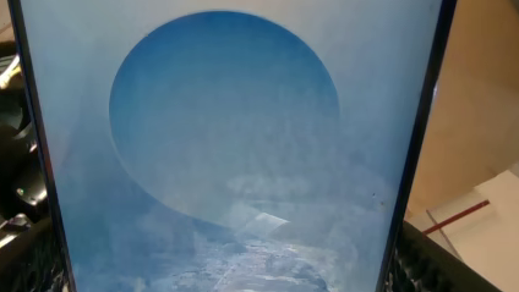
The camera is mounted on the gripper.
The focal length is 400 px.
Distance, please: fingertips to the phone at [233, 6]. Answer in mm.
About 56 millimeters

